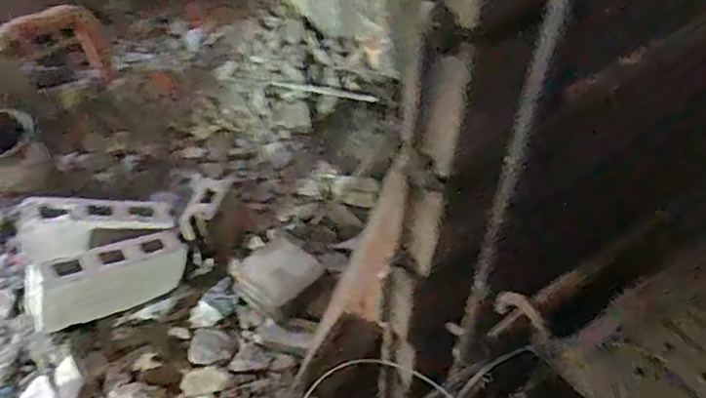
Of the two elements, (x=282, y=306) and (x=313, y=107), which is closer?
(x=282, y=306)

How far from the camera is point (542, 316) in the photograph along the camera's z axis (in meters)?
0.744

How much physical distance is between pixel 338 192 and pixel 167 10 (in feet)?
3.488

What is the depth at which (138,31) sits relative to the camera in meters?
2.310

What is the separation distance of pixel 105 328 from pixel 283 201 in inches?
27.04

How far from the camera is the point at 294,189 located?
2074 mm

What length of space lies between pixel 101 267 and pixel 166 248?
0.613 feet

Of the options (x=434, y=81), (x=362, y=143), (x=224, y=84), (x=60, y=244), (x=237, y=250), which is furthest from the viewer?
(x=224, y=84)

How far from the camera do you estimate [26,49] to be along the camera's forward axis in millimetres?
1978

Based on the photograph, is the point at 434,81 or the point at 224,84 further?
the point at 224,84

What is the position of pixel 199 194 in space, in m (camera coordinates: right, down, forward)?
(-0.482, -0.014, 1.856)

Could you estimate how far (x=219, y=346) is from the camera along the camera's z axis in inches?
66.21

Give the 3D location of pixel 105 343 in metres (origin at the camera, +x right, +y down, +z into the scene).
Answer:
(-0.696, 0.408, 1.665)

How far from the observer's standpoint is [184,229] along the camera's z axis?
5.781 ft

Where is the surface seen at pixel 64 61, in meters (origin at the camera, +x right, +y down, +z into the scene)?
(-1.011, -0.481, 2.075)

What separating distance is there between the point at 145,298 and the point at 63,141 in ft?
2.174

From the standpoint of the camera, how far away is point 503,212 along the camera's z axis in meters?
0.523

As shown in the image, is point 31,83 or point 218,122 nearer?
point 31,83

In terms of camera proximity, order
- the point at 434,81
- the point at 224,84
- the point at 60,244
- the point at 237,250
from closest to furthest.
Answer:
the point at 434,81
the point at 60,244
the point at 237,250
the point at 224,84

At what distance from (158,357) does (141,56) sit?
3.989ft

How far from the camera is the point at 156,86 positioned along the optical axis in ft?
7.410

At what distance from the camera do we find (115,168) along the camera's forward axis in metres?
1.995

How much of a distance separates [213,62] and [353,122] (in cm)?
62.0
